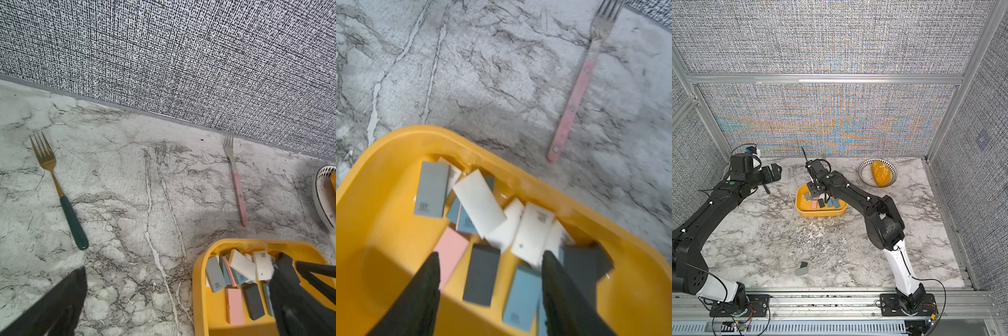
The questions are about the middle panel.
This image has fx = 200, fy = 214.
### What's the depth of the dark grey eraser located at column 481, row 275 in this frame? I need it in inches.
about 6.8 in

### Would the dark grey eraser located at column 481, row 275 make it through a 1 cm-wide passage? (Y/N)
N

